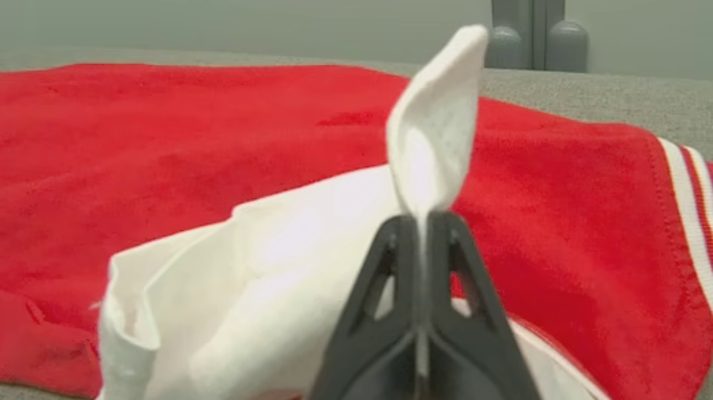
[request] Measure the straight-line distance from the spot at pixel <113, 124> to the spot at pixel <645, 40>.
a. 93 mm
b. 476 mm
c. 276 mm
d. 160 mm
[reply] b
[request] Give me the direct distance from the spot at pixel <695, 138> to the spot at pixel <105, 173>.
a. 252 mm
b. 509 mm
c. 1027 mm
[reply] a
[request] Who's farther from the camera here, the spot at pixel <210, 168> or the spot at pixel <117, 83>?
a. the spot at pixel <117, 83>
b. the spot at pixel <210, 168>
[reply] a
